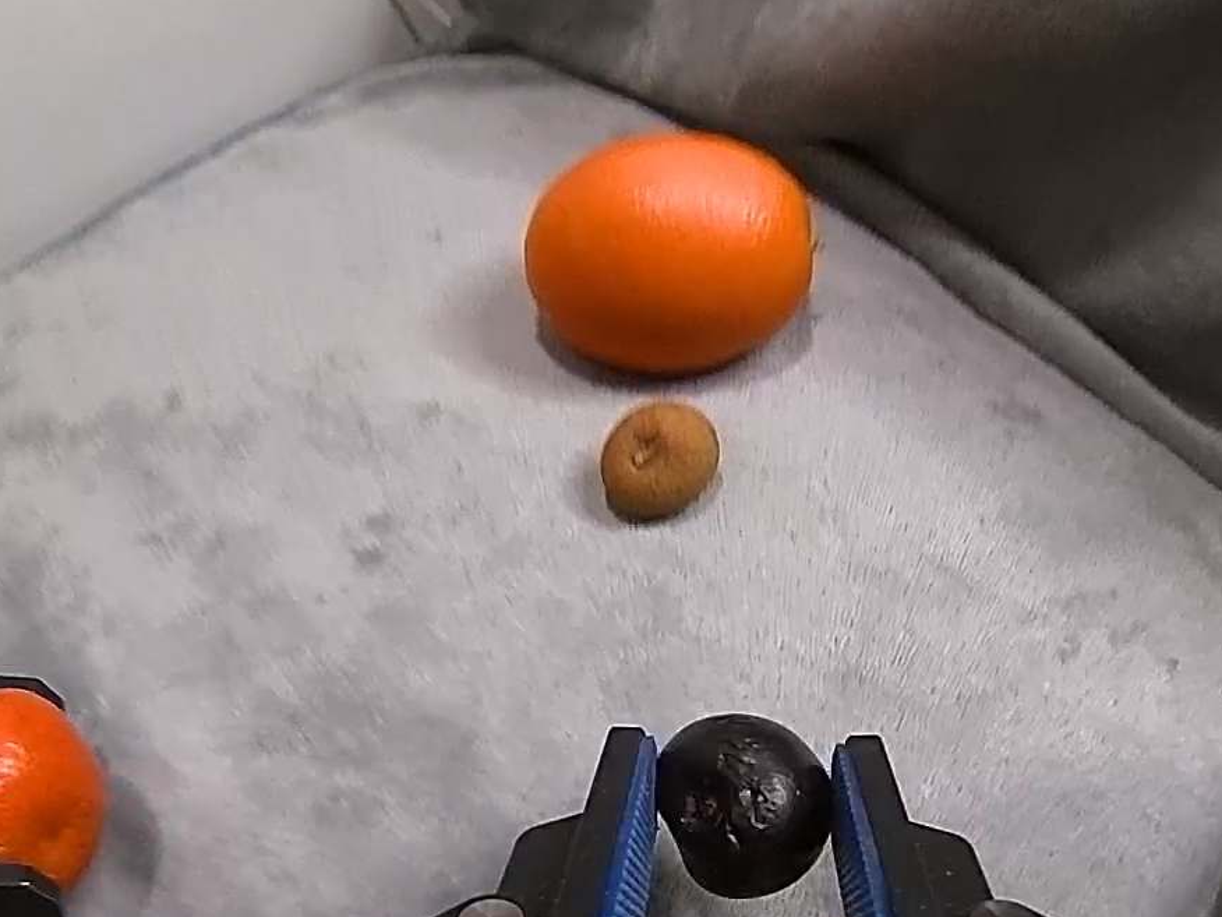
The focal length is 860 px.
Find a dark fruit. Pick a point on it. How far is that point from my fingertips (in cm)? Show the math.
Where the fingertips would meet: at (741, 778), depth ~ 12.9 cm
Dark fruit: at (744, 826), depth ~ 11.4 cm
Forward = object depth - fingertip depth = 11.4 - 12.9 = -1.5 cm
Right of the fingertips ~ 0.0 cm
Down from the fingertips ~ 0.3 cm
Straight-line distance = sqrt(forward**2 + right**2 + down**2) = sqrt((-1.5)**2 + 0.0**2 + 0.3**2) = 1.5 cm
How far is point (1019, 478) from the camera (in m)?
0.210
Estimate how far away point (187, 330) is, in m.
0.233
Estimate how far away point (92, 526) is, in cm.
18.6
